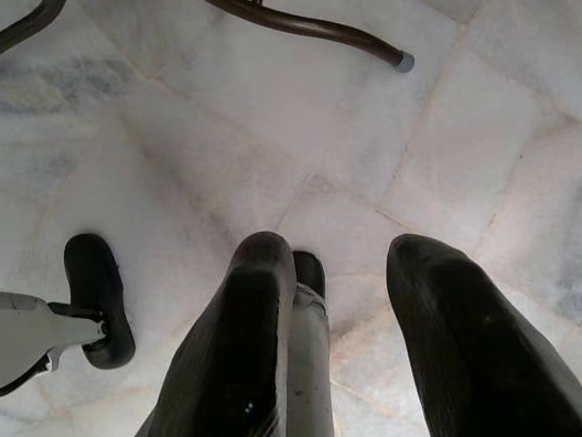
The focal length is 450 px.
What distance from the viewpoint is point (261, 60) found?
66.6 centimetres

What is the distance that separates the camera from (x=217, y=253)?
0.658m

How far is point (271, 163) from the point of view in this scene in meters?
0.659

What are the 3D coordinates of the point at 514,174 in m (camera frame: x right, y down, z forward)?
(0.321, -0.063, 0.638)

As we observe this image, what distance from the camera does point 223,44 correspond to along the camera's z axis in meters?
0.670

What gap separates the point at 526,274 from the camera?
0.632 meters

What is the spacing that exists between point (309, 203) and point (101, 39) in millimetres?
405

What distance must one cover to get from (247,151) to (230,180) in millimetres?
49

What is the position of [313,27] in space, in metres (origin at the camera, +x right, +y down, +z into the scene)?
(0.027, -0.230, 0.535)

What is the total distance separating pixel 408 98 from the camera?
650 millimetres

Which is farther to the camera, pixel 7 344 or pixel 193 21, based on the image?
pixel 193 21

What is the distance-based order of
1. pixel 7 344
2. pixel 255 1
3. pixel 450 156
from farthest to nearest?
pixel 450 156 > pixel 255 1 > pixel 7 344

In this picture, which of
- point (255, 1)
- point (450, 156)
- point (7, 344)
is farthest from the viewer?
point (450, 156)

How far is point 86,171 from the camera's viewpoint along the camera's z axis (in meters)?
0.675

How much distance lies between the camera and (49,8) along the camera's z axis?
20.45 inches

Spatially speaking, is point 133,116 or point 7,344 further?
point 133,116

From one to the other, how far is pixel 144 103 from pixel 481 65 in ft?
1.642

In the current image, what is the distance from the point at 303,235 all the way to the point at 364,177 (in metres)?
0.122

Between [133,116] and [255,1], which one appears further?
[133,116]

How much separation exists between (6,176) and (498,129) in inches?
29.14

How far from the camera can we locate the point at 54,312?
0.479m

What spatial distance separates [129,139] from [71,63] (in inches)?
5.98

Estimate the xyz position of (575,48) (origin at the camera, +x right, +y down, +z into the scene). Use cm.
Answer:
(41.3, -24.7, 64.0)
